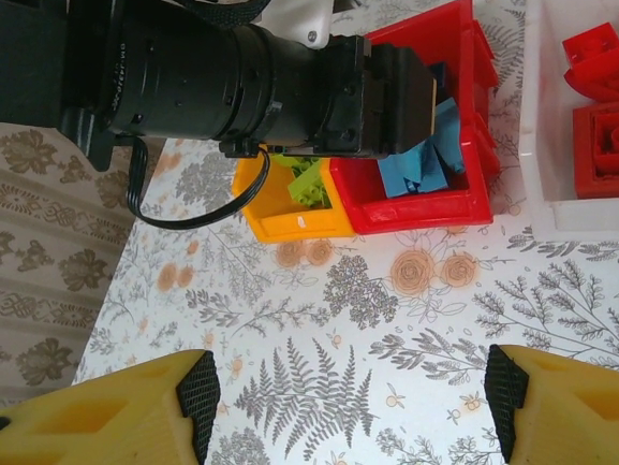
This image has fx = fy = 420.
- wrist-cam vertical offset from the tool axis to the white container located at x=547, y=111: up by 0.01 m
- the white container located at x=547, y=111 forward distance from tips along the gripper's pointing direction: 0.22 m
- the yellow container located at x=290, y=218 depth along approach from fingertips: 0.29 m
- the white container located at x=547, y=111 left or right of hand: right
